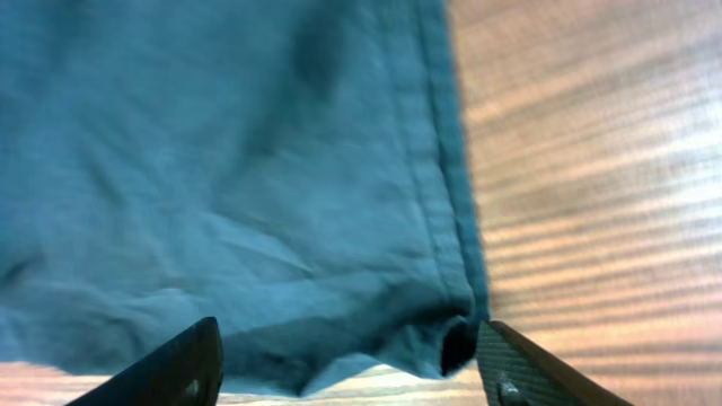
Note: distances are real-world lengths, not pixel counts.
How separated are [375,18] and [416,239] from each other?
0.088 metres

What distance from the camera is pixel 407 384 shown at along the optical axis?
8.18 inches

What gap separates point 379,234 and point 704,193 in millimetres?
114

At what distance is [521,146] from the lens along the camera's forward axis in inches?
5.07

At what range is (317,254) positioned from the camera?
0.177 meters

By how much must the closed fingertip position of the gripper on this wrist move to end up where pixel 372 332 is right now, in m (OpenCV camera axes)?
(0.008, 0.033, 0.095)

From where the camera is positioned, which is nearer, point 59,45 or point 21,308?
point 59,45

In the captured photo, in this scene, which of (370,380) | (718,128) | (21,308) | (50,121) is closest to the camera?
(718,128)

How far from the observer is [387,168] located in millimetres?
147

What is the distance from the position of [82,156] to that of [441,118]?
0.177 metres

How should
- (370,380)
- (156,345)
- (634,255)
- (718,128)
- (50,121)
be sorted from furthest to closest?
(156,345) > (370,380) > (50,121) > (634,255) > (718,128)

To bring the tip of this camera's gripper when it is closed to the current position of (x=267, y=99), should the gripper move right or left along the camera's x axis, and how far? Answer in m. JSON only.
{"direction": "left", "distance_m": 0.036}

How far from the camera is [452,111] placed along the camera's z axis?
0.425 feet

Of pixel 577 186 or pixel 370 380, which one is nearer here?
pixel 577 186

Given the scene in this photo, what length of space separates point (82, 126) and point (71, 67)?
0.027 metres

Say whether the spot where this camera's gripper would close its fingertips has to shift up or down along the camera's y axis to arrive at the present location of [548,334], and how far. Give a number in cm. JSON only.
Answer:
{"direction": "down", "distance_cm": 2.5}

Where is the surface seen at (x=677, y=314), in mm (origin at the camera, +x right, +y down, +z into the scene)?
(125, 44, 141)

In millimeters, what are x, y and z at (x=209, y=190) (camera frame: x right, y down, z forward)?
(-71, -6, 176)

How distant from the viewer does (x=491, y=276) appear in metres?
0.158

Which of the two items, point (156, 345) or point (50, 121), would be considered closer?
point (50, 121)

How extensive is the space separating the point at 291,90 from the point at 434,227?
0.080m

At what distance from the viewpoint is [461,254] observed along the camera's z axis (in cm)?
15.6

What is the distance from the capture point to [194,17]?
0.455ft

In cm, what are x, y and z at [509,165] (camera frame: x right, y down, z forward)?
(5.5, -1.3, 13.3)

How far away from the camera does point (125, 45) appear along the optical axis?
151 millimetres

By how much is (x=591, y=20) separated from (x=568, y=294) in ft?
0.342

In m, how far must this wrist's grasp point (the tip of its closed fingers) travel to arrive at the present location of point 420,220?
0.070
